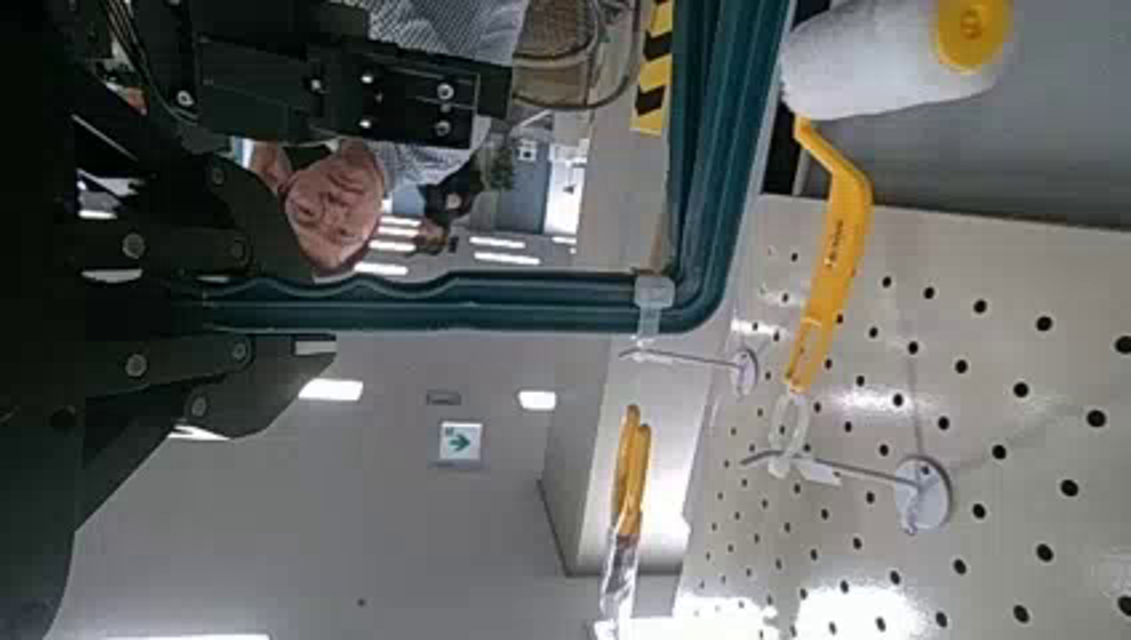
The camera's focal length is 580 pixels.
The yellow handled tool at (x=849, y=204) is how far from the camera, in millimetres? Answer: 230
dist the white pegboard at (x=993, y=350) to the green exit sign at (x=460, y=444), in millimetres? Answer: 3253
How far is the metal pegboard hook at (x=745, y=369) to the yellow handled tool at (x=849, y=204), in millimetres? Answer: 228
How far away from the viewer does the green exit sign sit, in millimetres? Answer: 3332
